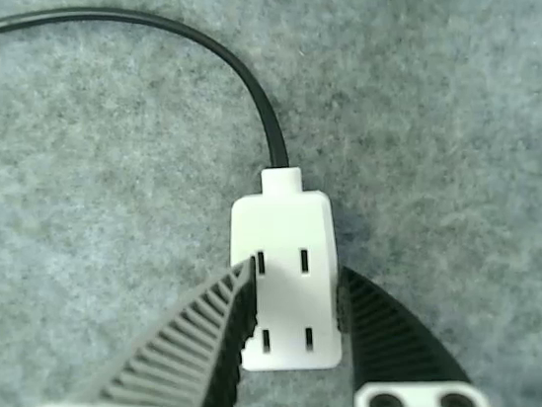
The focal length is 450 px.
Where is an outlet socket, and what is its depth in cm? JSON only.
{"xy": [286, 278], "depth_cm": 12.2}
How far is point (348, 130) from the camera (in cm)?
14.0
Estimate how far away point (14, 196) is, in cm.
13.2
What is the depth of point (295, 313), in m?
0.12
